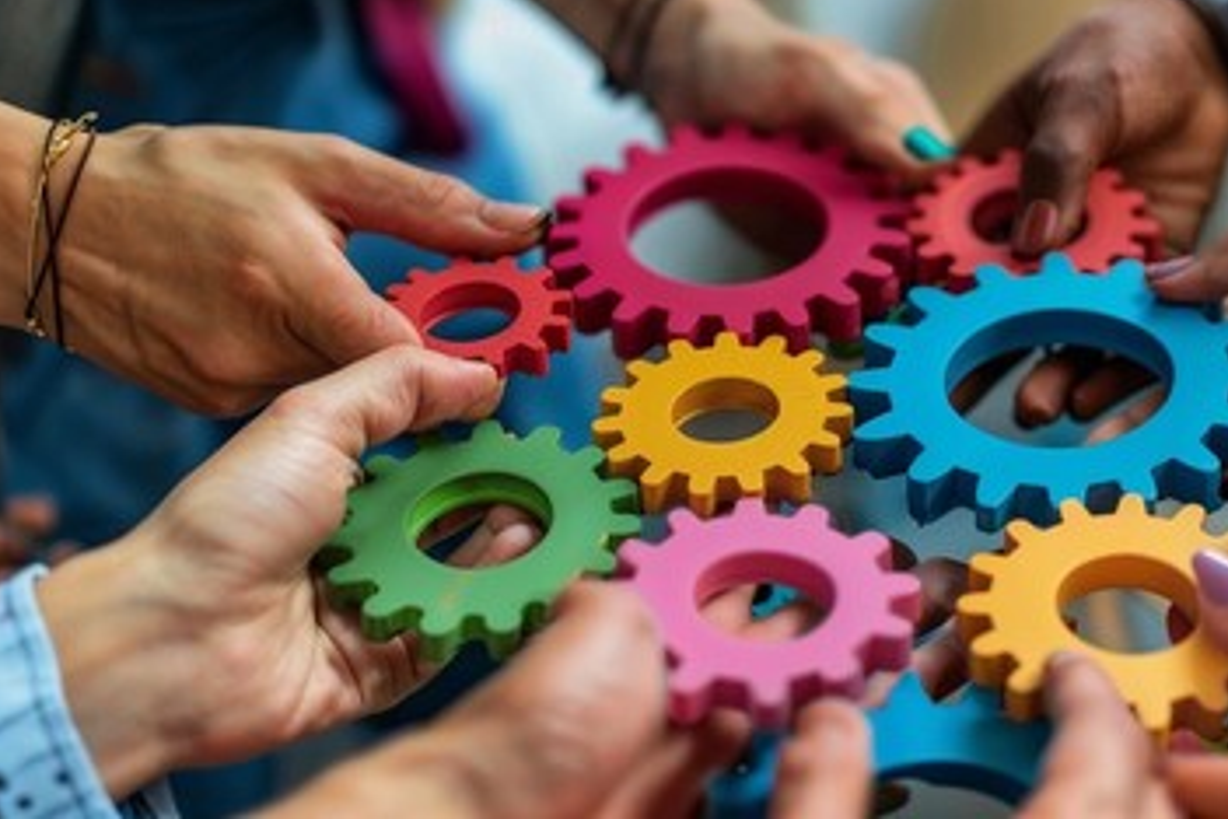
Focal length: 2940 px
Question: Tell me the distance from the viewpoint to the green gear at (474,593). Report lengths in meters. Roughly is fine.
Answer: Around 0.77 m.

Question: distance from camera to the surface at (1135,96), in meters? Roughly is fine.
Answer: Close to 0.97 m.

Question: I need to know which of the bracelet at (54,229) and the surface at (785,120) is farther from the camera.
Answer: the surface at (785,120)

